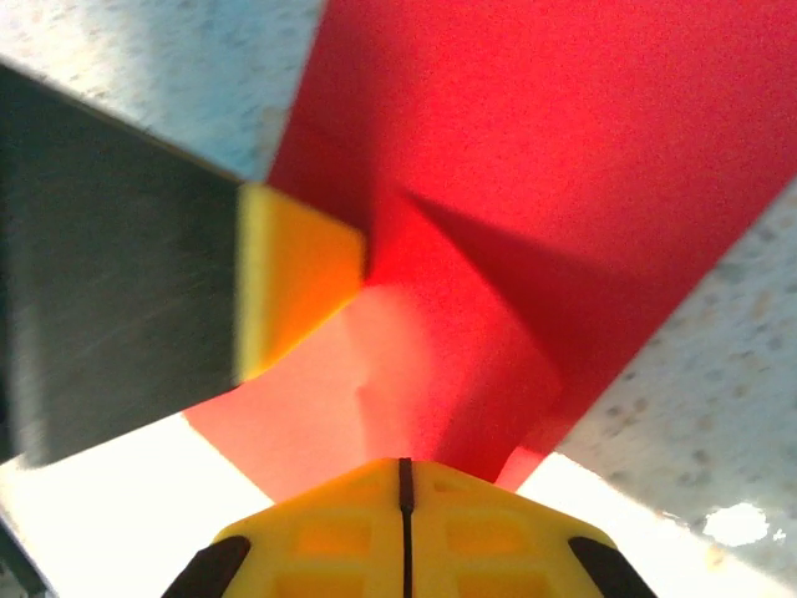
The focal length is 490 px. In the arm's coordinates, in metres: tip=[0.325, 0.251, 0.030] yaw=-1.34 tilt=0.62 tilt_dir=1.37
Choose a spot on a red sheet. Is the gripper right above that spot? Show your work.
Red sheet: at (590, 146)
Going straight down, the gripper lands at: (456, 440)
Offset right in the image ≈ 0.025 m
Offset up in the image ≈ 0.062 m
Image right, in the arm's axes = (cos(yaw), sin(yaw)) = (cos(-1.34), sin(-1.34)) = (0.229, -0.973)
Image up, in the arm's axes = (-sin(yaw), cos(yaw)) = (0.973, 0.229)
Move = offset right × image right + offset up × image up = 0.025 × (0.229, -0.973) + 0.062 × (0.973, 0.229) = (0.066, -0.010) m
New position = tip + move = (0.325, 0.251) + (0.066, -0.010) = (0.391, 0.241) m
Length of the move = √(0.066² + (-0.010)²) = 0.067 m
Lined up (within 0.02 m)? 0.067 ≥ 0.02, so no
